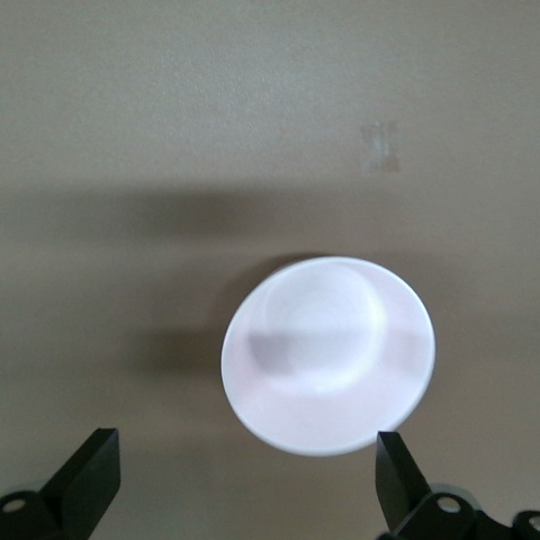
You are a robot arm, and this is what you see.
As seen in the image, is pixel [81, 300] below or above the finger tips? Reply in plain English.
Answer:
Pixel [81, 300] appears above the finger tips in the image.
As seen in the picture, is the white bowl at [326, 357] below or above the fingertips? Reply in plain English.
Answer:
In the picture, the white bowl at [326, 357] is above the fingertips.
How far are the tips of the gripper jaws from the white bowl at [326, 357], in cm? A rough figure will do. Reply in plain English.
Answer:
Straight-line range from the fingertips to the white bowl at [326, 357]: 13 cm.
